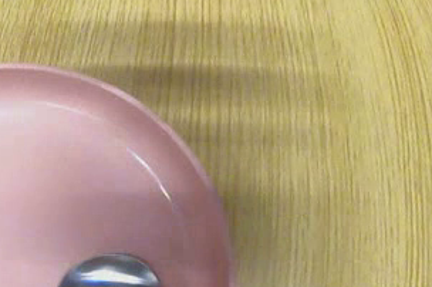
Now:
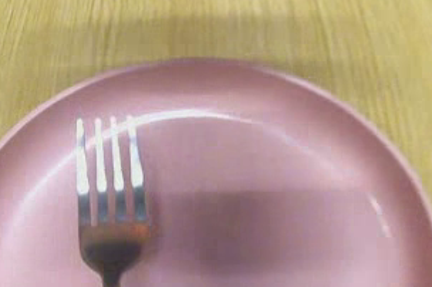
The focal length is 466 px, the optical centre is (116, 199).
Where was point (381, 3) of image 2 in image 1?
[246, 14]
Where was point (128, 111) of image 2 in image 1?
out of view
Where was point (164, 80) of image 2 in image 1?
out of view
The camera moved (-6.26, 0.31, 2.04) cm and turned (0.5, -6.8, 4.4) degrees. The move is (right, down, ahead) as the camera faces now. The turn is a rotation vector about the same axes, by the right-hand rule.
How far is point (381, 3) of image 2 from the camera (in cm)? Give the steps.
Same point in image 1: (246, 14)
Lens distortion: too large to triangulate
Depth by eye ≈ 22.6 cm
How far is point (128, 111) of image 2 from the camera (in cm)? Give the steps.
Same point in image 1: out of view, so can't triangulate
Depth by eye ≈ 22.0 cm
